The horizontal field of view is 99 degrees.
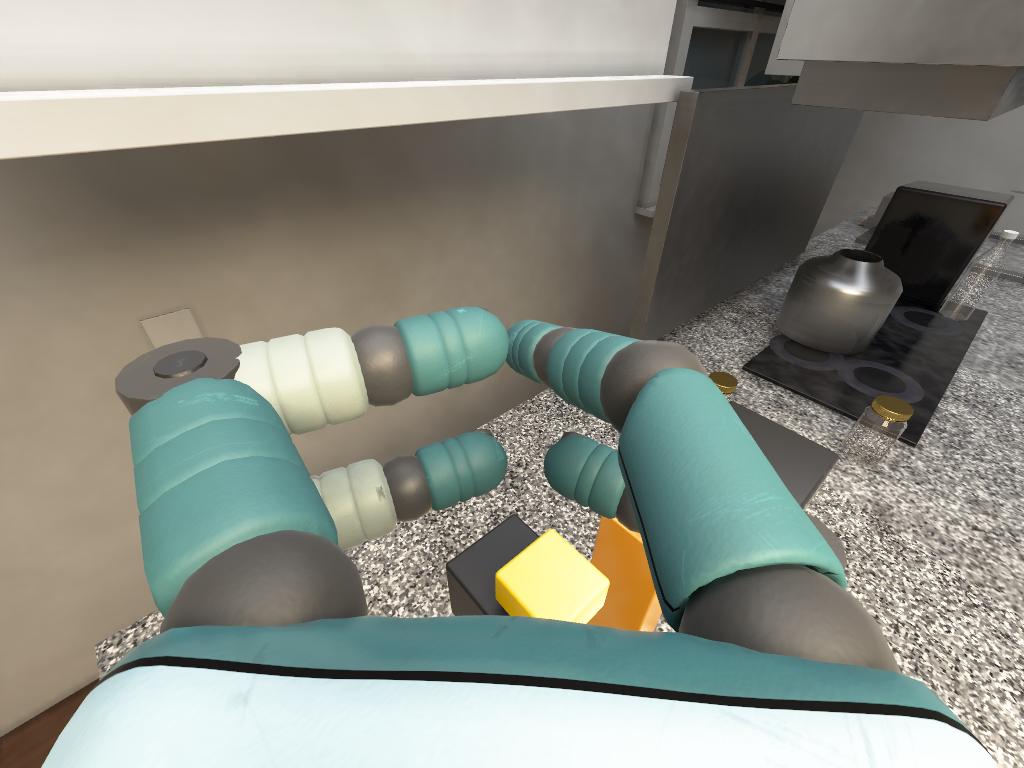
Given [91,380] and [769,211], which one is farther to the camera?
[769,211]

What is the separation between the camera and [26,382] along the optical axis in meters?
0.922

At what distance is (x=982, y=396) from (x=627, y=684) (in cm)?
152.7

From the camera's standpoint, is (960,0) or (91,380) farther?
(91,380)

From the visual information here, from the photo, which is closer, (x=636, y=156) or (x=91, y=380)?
(x=91, y=380)

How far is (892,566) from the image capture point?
70.3cm

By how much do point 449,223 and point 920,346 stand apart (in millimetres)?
1413

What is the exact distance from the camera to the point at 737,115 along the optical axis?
94.7 cm

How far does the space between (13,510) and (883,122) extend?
3.957 m

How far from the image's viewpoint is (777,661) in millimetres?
36

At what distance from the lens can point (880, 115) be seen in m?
2.469

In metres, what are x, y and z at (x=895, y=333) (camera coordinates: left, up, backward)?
(-1.107, 0.146, -1.270)

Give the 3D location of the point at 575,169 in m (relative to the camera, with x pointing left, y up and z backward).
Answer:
(-0.246, 0.830, -1.704)

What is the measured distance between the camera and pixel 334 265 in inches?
49.00

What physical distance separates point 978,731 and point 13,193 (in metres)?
1.668

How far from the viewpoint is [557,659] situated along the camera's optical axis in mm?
34

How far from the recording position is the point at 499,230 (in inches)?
62.60

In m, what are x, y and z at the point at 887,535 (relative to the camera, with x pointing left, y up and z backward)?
(-0.638, -0.258, -0.748)

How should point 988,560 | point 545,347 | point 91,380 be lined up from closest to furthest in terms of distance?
point 545,347, point 988,560, point 91,380

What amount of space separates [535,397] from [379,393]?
95.1 cm

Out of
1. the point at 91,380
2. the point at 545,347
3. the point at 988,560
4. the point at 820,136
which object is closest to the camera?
the point at 545,347

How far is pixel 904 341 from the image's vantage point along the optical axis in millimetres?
1235

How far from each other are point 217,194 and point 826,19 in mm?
1223
